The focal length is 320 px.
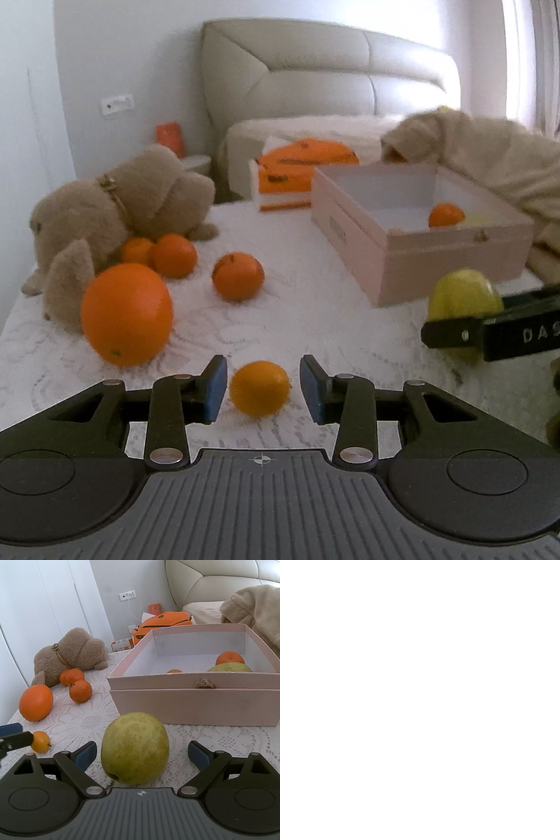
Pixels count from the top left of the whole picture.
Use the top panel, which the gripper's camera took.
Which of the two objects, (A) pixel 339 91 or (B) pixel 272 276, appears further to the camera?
(A) pixel 339 91

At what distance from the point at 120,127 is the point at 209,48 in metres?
0.584

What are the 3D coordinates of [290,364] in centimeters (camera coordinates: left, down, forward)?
(-0.7, 5.6, 21.3)

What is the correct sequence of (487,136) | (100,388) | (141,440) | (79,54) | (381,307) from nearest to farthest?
(100,388) < (141,440) < (381,307) < (487,136) < (79,54)

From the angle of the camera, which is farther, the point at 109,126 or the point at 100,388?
the point at 109,126

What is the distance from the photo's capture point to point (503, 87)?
5.465 feet

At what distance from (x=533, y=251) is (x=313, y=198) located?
288mm

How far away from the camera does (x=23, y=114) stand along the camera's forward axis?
71.0cm

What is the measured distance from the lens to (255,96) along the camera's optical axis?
134.0 centimetres

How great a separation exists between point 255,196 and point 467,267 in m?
0.297

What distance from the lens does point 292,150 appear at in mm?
425

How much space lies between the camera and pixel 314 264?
320 mm

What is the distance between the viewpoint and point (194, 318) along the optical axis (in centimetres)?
25.5

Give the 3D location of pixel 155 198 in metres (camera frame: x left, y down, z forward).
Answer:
(0.131, -0.087, 0.317)

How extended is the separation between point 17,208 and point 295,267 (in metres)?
0.853

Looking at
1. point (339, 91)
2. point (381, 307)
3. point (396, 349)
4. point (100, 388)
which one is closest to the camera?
point (100, 388)

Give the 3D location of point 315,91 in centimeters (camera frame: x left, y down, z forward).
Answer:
(-19.2, -95.3, 143.2)

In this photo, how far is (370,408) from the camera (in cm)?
8.1

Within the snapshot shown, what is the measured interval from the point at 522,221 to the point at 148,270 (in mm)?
365

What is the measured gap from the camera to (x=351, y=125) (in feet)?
3.846

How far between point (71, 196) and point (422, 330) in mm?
325

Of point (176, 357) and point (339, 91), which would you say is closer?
point (176, 357)

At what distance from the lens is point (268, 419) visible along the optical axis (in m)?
0.176
